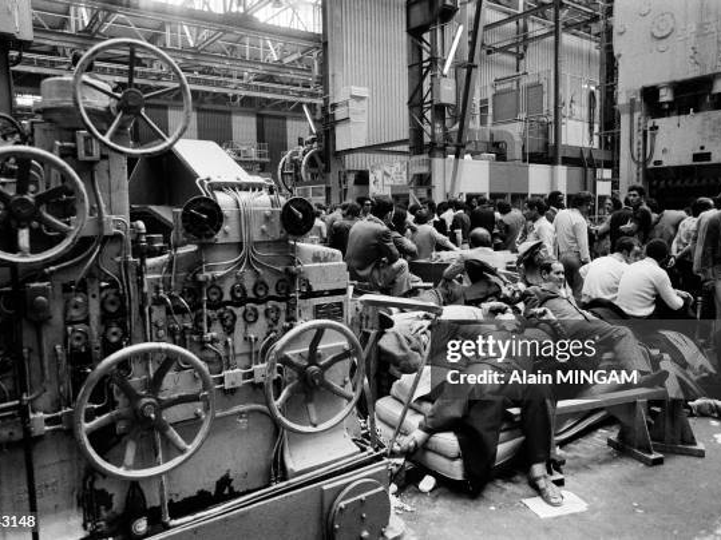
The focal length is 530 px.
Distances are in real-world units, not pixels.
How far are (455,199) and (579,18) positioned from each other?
1256 cm

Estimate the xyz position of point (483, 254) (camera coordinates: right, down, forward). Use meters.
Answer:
(1.11, -0.14, 4.80)

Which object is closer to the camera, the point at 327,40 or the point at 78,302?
the point at 78,302

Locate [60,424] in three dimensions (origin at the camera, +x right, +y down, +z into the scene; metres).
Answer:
(-1.05, 0.54, 1.87)

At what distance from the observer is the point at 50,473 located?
1890 millimetres

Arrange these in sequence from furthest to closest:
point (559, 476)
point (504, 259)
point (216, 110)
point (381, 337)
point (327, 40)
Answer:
point (216, 110), point (327, 40), point (504, 259), point (381, 337), point (559, 476)

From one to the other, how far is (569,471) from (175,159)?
114 inches

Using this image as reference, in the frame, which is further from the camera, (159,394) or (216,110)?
(216,110)

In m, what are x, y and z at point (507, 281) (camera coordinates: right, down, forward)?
(1.20, 0.09, 4.35)

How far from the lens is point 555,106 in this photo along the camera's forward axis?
12.5 meters

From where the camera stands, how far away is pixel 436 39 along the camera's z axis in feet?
29.9

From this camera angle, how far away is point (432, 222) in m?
7.08

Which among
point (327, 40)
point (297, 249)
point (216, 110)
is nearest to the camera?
point (297, 249)

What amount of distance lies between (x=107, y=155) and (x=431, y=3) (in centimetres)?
801

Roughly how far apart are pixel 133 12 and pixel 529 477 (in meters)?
10.2

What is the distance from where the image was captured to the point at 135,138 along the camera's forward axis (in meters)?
2.80

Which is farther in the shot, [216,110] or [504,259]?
[216,110]

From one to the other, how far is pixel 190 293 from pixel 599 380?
267 centimetres

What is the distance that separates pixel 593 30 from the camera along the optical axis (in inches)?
748

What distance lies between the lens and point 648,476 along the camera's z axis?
3165mm

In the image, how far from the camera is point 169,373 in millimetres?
2109

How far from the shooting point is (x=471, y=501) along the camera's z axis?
2.93 metres

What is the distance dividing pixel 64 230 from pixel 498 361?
2.32 metres
